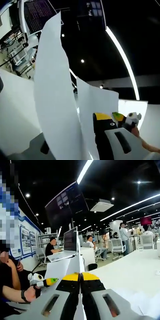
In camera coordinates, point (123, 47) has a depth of 1.68 metres.
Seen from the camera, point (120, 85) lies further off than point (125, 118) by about 2.36 metres.
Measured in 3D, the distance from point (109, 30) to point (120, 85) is 2.16 metres.
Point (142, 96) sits 2.00 metres from the camera.
